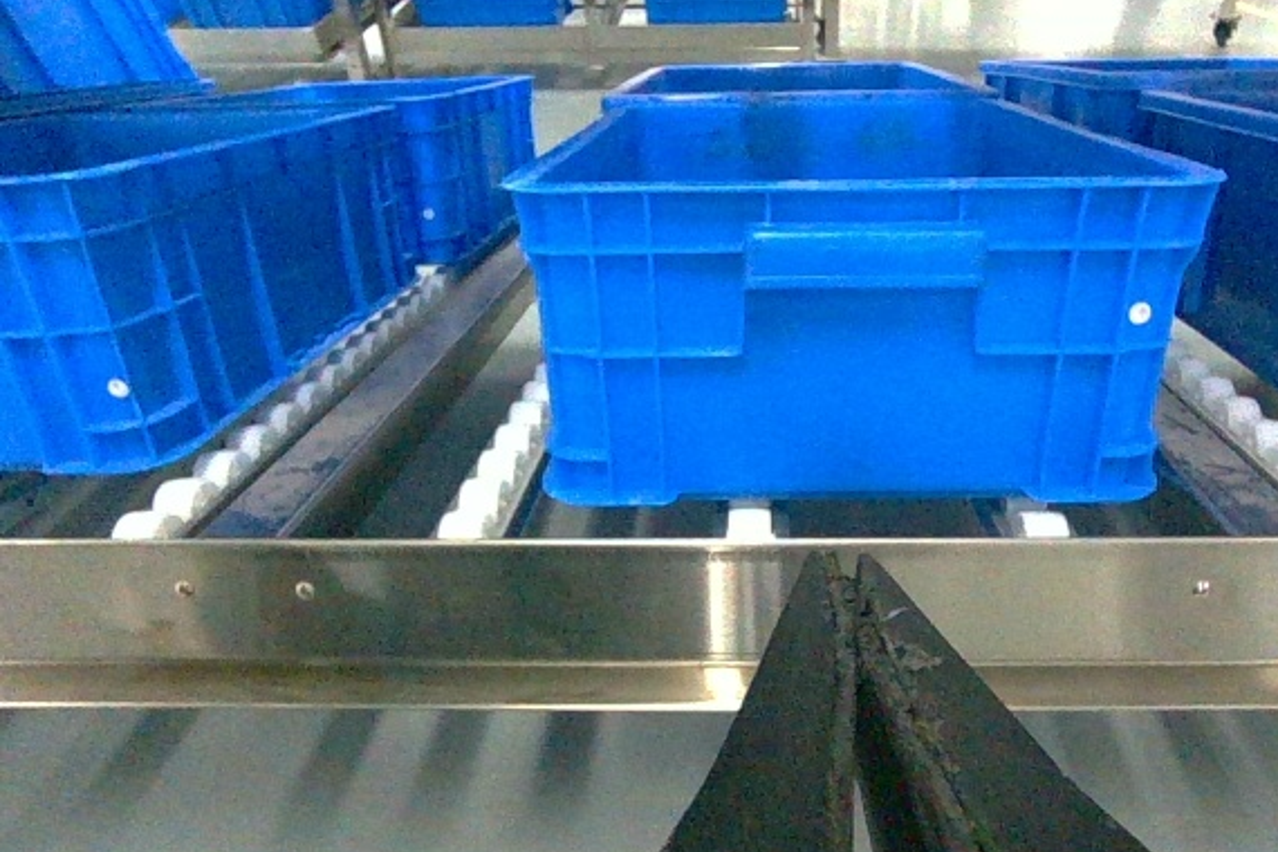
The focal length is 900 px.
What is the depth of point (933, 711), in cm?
7.8
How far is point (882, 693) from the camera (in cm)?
7.7
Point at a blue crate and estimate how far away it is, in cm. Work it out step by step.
Position in the image: (904, 294)
Endpoints: (542, 300), (1176, 296)
Span in the image = sqrt((1176 - 542)^2 + (300 - 296)^2) = 634 px
Real span: about 29.2 cm
Depth = focal length * real span / span in the image = 900 * 29.2 / 634 = 41.5 cm
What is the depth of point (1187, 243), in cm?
39.6
